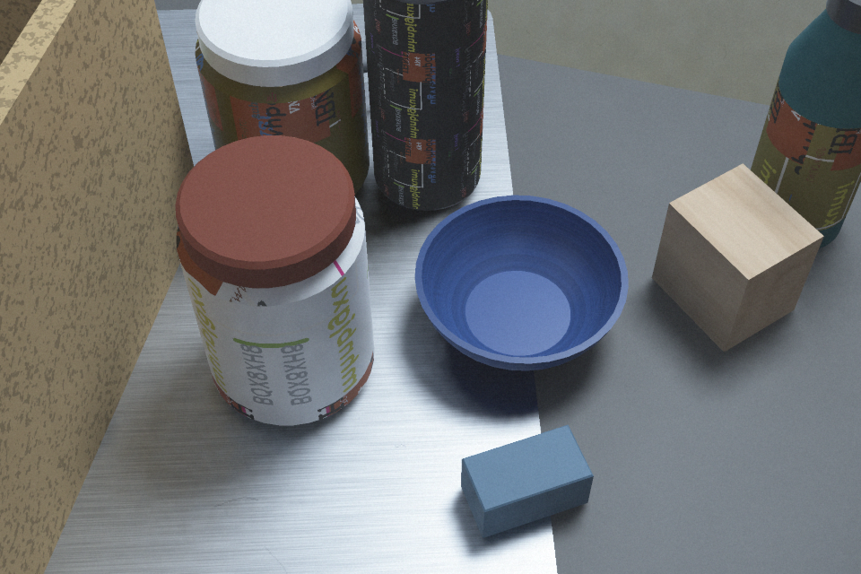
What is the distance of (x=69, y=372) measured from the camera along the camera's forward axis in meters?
0.456

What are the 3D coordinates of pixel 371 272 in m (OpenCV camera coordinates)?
(-0.028, -0.007, 0.554)

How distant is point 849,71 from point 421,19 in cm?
17.5

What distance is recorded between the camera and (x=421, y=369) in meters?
0.521

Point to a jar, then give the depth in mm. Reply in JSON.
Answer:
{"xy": [285, 74], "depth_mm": 497}

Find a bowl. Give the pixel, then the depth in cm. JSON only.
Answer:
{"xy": [521, 282], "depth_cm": 54.5}

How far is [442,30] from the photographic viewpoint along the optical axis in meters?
0.484

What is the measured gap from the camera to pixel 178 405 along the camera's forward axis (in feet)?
1.673

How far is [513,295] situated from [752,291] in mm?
107

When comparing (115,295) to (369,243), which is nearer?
(115,295)

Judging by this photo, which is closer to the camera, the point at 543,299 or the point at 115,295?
the point at 115,295

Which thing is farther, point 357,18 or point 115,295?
point 357,18

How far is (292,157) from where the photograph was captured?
447 mm

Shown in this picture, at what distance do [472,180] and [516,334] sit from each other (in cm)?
8.7

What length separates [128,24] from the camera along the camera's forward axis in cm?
45.7

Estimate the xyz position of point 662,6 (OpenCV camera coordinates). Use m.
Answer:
(0.201, -0.242, 1.023)

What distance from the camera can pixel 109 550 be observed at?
18.49 inches

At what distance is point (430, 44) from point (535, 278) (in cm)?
12.2

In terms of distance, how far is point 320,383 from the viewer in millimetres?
478
